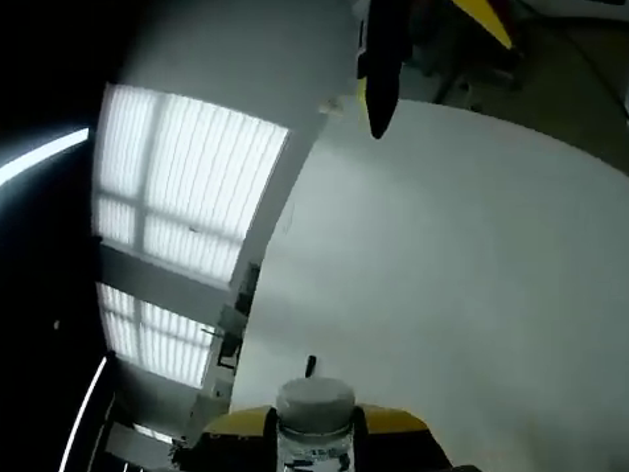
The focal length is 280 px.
> depth from camera for the surface at (x=242, y=294)
In m, please. Tell me briefly.
The camera is 2.32 m from the surface at (x=242, y=294).
> Any idea how far the surface at (x=312, y=245) is from the surface at (x=222, y=269) (m)? Tell me briefly.
That's roughly 2.36 m.
> What's the depth of the surface at (x=382, y=332) in this frame (m)? Tell me briefly.
I'd estimate 0.22 m.
> what depth is the surface at (x=222, y=269) at
In m, please. Tell me briefly.
I'd say 2.75 m.
